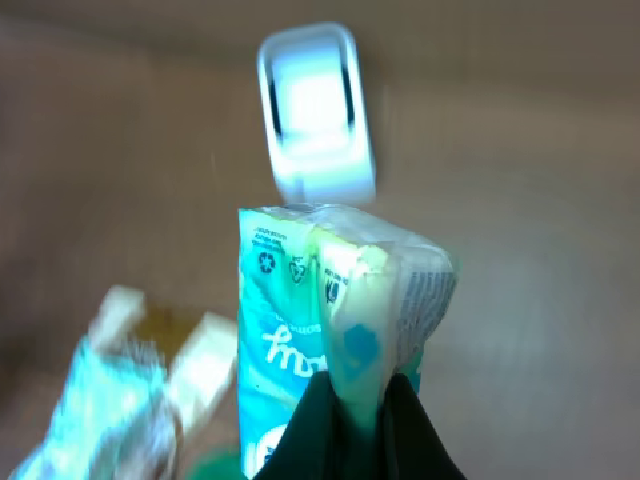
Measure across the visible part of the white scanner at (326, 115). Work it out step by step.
True size ≈ 9.3 cm
Opposite edges: (264, 125), (365, 109)
Size in the image = √((365 − 264)² + (125 − 109)²) = 102 px
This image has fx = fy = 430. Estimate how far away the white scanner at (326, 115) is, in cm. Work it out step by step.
Distance from the camera = focal length × true size ÷ size in the image = 430 × 9.3 ÷ 102 = 39.2 cm
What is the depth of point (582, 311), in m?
0.37
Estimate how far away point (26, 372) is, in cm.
43.1
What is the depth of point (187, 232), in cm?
45.5
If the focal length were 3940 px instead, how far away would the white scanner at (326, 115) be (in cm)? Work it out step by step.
Distance from the camera = focal length × true size ÷ size in the image = 3940 × 9.3 ÷ 102 = 359.2 cm
